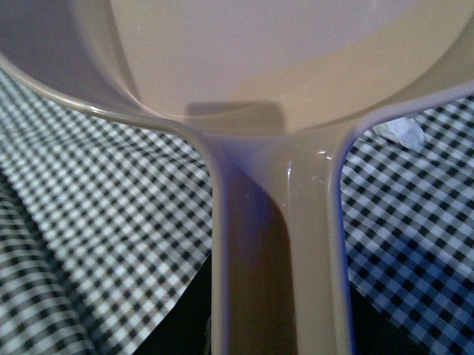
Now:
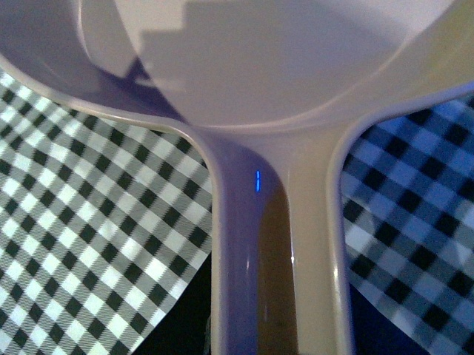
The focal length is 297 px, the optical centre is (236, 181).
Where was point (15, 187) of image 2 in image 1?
[187, 270]
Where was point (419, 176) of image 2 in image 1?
[421, 303]
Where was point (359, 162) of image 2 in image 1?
[389, 290]
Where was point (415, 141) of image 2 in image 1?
[419, 285]
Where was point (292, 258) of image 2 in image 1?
moved
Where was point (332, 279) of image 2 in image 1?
on the gripper
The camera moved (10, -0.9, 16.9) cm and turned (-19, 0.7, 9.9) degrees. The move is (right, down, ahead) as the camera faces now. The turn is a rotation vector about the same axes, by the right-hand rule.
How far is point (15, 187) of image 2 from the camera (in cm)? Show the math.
Match in image 1: (187, 270)
Lens distortion: small
Corrected for the turn = (187, 270) rotated by (19, -0.7, -9.9) degrees = (193, 177)
Shift in x = 193 - 15 = 178 px
Pixels from centre = 193 - 236 = -43 px
Depth = (focal length * move right - pixels from centre * move ahead) / shift = (297 * 10 - (-43) * 16.9) / 178 = (2970 - (-726.7)) / 178 = 3696.7 / 178 = 20.8 cm
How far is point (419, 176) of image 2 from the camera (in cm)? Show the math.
Match in image 1: (421, 303)
Lens distortion: small
Corrected for the turn = (421, 303) rotated by (19, -0.7, -9.9) degrees = (414, 168)
Shift in y = 168 - 176 = -8 px, too small to triangulate
Estimated depth ~ 15.3 cm
